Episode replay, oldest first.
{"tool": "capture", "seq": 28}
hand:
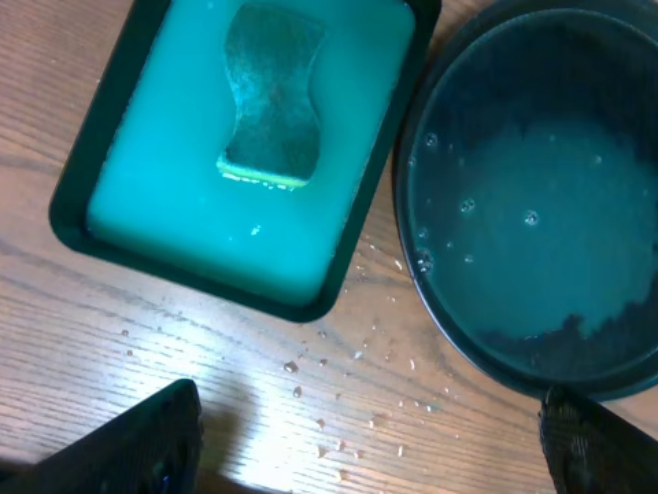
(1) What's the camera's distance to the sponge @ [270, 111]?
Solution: 0.317 m.
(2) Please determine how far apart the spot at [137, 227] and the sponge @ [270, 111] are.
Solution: 0.123 m.
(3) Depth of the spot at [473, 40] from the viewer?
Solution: 0.356 m.
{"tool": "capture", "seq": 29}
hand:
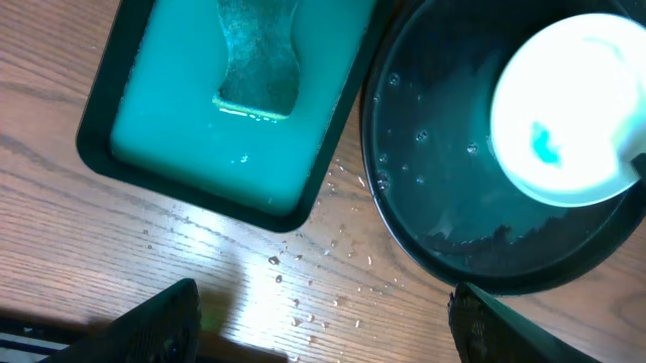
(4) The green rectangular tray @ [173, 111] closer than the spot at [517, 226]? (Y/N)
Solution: Y.
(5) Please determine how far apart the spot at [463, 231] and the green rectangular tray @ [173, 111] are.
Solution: 0.311 m.
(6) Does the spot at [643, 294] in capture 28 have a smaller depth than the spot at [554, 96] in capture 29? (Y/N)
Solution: N.
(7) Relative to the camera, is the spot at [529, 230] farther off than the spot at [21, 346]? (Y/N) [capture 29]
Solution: Y.
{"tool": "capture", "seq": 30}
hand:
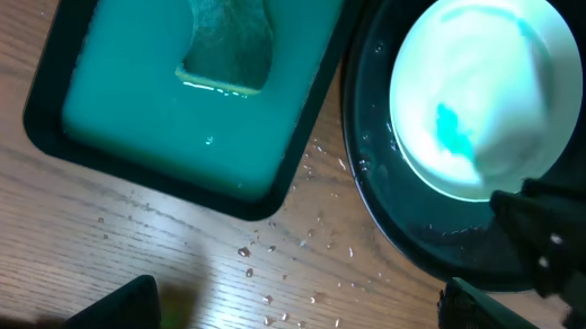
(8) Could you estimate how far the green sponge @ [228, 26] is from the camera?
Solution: 0.270 m.
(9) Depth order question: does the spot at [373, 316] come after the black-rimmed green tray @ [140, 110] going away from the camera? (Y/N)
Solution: Y.
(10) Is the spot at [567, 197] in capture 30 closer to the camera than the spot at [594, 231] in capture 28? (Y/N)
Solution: Y.
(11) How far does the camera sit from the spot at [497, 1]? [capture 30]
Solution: 0.311 m.
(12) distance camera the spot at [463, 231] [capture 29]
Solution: 0.352 m.
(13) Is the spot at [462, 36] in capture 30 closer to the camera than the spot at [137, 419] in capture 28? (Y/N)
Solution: N.
